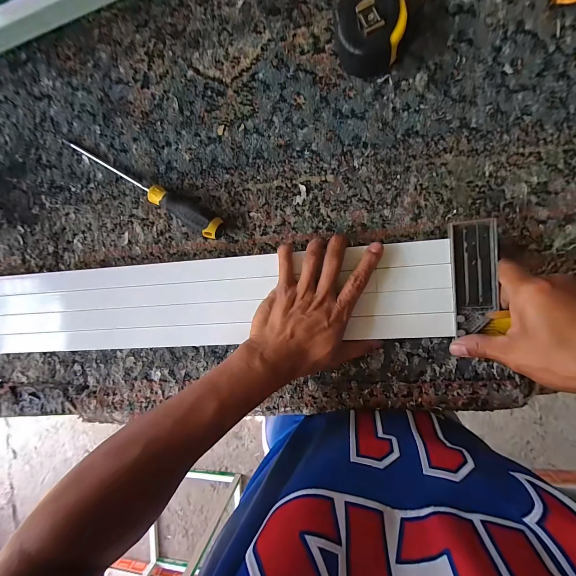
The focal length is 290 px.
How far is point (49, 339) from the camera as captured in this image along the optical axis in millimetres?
980

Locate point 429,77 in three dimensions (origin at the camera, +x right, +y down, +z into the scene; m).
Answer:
(0.153, -0.227, 0.310)

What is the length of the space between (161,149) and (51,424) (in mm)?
1896

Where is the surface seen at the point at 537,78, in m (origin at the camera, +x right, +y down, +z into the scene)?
(0.255, -0.214, 0.294)

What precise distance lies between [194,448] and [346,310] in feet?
0.607

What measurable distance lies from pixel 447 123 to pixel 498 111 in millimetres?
51

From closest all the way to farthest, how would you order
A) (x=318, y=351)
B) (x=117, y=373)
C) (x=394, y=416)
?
(x=318, y=351), (x=394, y=416), (x=117, y=373)

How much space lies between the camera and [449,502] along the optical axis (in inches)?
8.62

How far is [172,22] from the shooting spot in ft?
1.151

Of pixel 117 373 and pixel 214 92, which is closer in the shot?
pixel 214 92

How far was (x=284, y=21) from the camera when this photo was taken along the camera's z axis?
1.085 ft

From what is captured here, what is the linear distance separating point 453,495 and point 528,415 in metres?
1.280

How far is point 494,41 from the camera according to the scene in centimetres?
29.9

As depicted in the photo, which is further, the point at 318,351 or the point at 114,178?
the point at 114,178

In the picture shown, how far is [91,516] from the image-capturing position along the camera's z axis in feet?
0.689

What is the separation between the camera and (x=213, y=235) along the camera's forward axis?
333mm

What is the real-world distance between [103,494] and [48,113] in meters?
0.460

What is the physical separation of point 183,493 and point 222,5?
1784mm

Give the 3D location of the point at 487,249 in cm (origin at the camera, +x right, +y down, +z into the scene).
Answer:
(19.7, -3.8, 28.4)

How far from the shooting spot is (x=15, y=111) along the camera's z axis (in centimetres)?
38.9

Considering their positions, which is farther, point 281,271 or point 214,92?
point 214,92

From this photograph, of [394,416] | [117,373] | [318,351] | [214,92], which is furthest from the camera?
[117,373]

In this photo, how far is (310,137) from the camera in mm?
332
